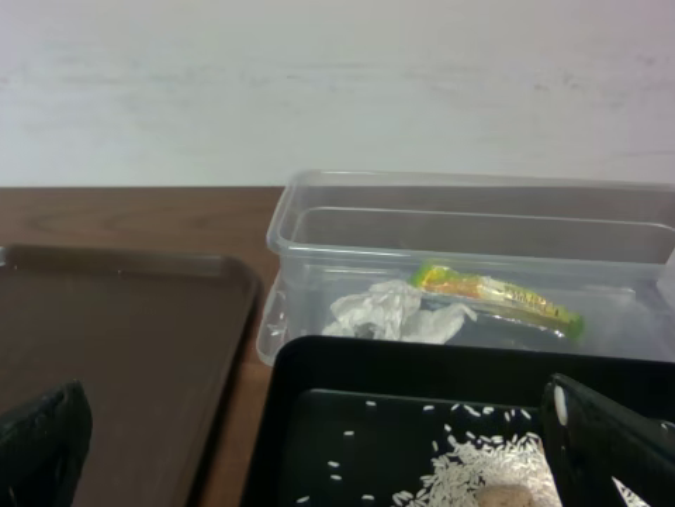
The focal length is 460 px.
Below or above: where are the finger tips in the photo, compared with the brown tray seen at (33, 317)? below
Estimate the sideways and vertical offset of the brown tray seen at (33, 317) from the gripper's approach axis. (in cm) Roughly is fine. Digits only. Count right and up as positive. -23, -14
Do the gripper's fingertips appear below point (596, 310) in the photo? yes
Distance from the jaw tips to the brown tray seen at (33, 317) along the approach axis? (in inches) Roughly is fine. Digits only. 10
